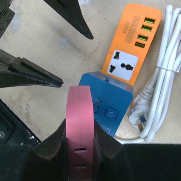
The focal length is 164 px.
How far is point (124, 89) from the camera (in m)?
0.174
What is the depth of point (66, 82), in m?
0.288
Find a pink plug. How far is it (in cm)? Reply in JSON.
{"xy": [80, 106], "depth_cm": 10.2}
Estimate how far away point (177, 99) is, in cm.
23.3
